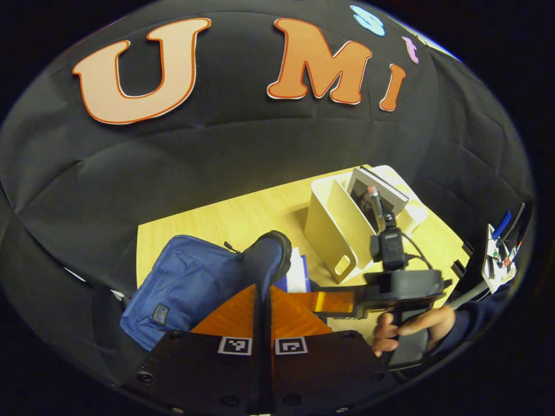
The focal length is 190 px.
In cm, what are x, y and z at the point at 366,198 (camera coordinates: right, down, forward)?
(22.2, -2.7, 42.4)

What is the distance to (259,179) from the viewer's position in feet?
2.049

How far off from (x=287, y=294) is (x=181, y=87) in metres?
0.444

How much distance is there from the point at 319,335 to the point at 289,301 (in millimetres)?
46

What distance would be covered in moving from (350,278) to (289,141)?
1.621 feet

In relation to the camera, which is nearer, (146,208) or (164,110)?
(164,110)

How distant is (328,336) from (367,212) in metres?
0.420

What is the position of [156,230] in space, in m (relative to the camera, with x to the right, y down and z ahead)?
(-0.394, 0.083, 0.508)

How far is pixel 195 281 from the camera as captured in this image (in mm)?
295

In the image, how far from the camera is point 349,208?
0.442 metres

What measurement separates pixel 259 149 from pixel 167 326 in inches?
21.48

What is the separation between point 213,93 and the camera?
321 millimetres

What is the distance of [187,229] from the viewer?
1.744 ft

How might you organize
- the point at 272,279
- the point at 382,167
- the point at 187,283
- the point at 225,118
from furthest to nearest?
1. the point at 382,167
2. the point at 225,118
3. the point at 187,283
4. the point at 272,279

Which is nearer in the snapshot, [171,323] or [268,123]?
[171,323]

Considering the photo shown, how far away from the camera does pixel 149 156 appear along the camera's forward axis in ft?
1.203

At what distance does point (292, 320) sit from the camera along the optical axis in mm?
87

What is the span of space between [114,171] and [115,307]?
20.85 inches

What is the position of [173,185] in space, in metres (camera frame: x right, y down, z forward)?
(-0.299, -0.077, 0.470)

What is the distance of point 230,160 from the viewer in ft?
1.654

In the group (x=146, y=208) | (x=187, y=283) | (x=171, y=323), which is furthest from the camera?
(x=146, y=208)

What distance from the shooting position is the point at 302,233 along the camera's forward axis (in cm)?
56.6

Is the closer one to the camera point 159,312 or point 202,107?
point 159,312
